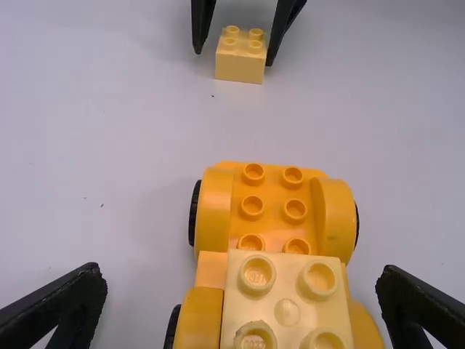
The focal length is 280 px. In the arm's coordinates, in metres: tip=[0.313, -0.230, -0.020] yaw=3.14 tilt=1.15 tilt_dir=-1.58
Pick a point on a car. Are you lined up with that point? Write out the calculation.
Car: pixel (274, 195)
Going straight down, the gripper lands at: (240, 280)
Gap right in the picture: about 0.014 m
Gap up in the picture: about 0.033 m
Picture right, in the arm's axes = (cos(yaw), sin(yaw)) = (cos(3.14), sin(3.14)) = (-1.000, 0.002)
Picture up, in the arm's axes = (-sin(yaw), cos(yaw)) = (-0.002, -1.000)
Move = gap right * picture right + gap up * picture up = 0.014 * (-1.000, 0.002) + 0.033 * (-0.002, -1.000) = (-0.014, -0.033) m
New position = tip + move = (0.313, -0.230) + (-0.014, -0.033) = (0.299, -0.263) m
Length of the move = sqrt((-0.014)^2 + (-0.033)^2) = 0.036 m
Lined up (within 0.02 m)? 0.036 >= 0.02, so no
